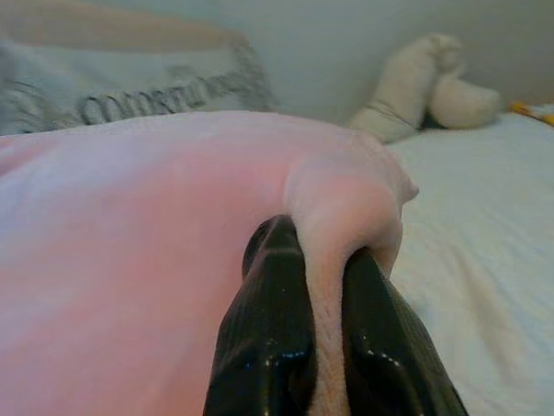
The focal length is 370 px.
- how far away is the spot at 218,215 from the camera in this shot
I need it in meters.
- 0.117 m
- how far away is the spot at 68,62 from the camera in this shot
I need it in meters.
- 0.559 m
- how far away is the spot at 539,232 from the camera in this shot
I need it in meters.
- 0.525 m
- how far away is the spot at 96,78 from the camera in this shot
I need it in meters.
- 0.604 m
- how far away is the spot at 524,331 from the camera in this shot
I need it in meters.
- 0.370 m
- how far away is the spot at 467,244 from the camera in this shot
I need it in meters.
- 0.530 m
